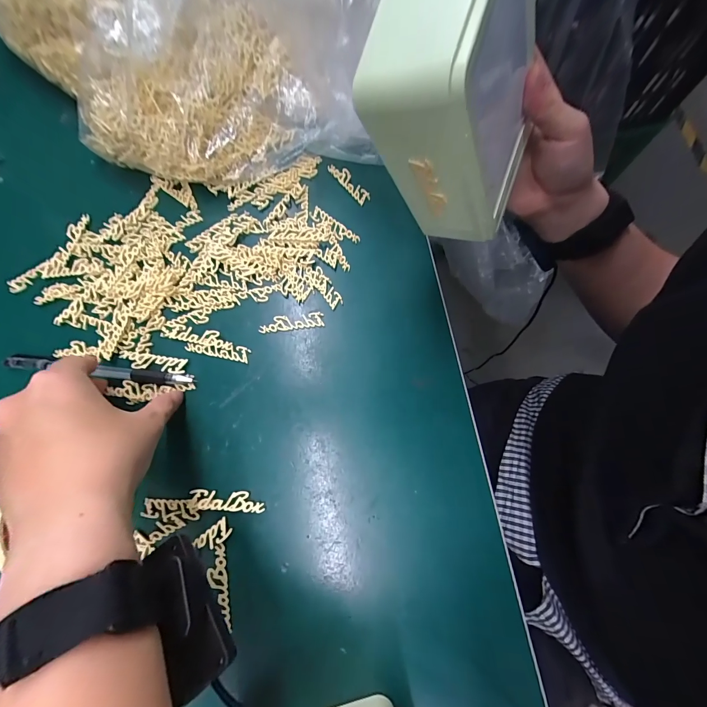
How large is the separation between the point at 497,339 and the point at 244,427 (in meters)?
0.896

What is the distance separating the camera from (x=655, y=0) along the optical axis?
53.1cm

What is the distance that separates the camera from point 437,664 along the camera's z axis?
22.7cm

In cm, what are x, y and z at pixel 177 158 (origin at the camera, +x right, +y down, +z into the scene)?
(-16.3, -18.0, 31.1)

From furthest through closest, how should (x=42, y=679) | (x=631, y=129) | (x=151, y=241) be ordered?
(x=631, y=129) → (x=151, y=241) → (x=42, y=679)

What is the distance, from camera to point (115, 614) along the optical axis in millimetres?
131

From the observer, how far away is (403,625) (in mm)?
233

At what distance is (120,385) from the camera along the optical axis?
0.898 ft

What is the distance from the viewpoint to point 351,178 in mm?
327

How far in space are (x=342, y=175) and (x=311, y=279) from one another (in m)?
0.115

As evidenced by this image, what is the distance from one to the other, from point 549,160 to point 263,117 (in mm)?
259

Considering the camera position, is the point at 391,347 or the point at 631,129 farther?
the point at 631,129

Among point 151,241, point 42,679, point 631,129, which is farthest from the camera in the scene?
point 631,129

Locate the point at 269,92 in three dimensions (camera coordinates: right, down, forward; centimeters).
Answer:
(-7.9, -24.4, 31.4)

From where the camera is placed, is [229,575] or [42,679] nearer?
[42,679]

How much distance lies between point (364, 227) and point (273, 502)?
0.247 metres

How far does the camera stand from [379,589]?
0.238 metres

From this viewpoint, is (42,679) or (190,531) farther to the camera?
(190,531)

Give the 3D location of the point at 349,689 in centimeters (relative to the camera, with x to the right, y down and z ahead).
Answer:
(-0.3, 22.0, 22.0)

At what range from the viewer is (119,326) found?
28.8cm

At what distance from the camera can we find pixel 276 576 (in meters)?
0.241

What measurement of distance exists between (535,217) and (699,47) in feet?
2.568

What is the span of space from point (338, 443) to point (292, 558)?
0.284ft
